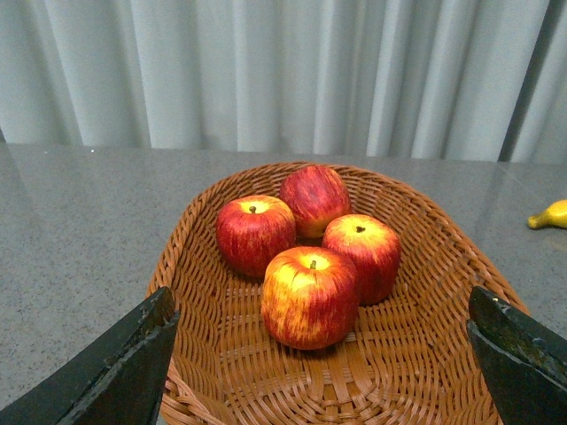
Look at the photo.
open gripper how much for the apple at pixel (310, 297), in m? 0.067
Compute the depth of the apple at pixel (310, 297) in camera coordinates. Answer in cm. 22.6
